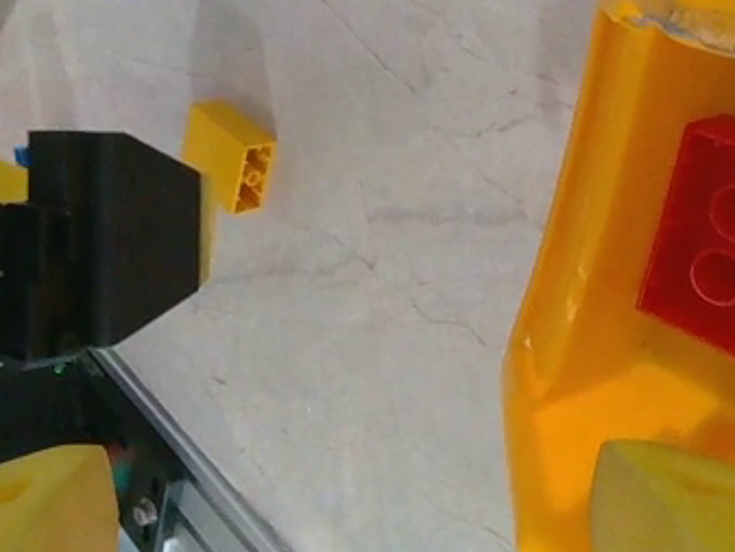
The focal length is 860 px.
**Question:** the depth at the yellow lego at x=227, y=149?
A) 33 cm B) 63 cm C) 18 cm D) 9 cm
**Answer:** A) 33 cm

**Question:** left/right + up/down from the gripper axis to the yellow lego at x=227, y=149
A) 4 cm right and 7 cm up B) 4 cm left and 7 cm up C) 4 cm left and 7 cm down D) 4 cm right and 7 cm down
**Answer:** C) 4 cm left and 7 cm down

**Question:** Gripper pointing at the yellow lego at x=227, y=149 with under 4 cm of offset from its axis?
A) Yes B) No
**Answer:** B) No

